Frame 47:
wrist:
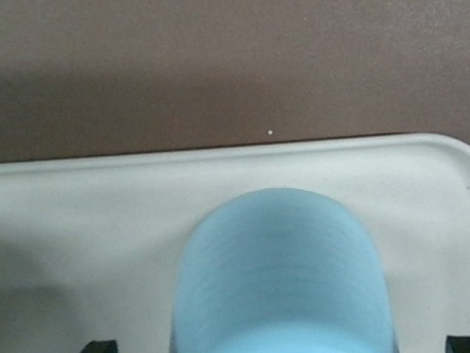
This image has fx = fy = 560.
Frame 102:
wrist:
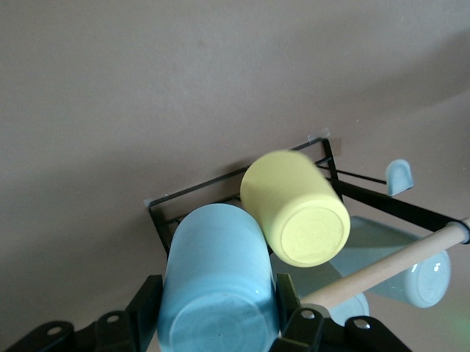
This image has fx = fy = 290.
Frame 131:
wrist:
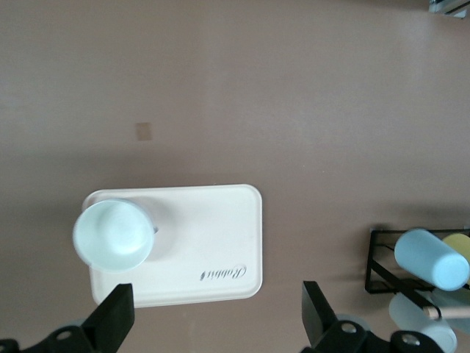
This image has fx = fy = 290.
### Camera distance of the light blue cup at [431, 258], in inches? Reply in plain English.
Approximately 16.5 inches.

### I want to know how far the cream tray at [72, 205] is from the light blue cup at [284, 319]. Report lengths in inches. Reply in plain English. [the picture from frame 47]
Looks like 4.0 inches.

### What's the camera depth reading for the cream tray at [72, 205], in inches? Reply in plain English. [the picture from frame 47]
I'd estimate 7.9 inches.

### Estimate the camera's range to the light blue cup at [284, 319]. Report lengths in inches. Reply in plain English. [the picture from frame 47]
4.9 inches.

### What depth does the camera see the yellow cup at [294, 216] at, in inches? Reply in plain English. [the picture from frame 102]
About 7.5 inches.

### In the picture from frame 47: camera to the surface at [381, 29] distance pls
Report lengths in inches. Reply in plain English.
Roughly 7.2 inches from the viewpoint.

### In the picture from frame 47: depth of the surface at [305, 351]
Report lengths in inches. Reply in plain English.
It's about 4.7 inches away.

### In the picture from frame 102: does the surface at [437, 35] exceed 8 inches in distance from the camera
yes

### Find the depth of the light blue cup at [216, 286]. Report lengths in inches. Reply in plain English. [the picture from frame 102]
Looks like 4.8 inches.

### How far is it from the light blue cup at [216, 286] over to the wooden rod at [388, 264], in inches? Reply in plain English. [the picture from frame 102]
My estimate is 5.4 inches.

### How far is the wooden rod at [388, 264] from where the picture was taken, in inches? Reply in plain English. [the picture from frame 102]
The wooden rod at [388, 264] sits about 7.7 inches away.

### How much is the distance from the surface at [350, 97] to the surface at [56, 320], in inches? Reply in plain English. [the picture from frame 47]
Around 5.1 inches.

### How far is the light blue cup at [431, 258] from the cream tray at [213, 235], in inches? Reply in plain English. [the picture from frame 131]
About 13.7 inches, straight-line.

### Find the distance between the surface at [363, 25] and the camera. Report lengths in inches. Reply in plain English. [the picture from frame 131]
19.2 inches, roughly.

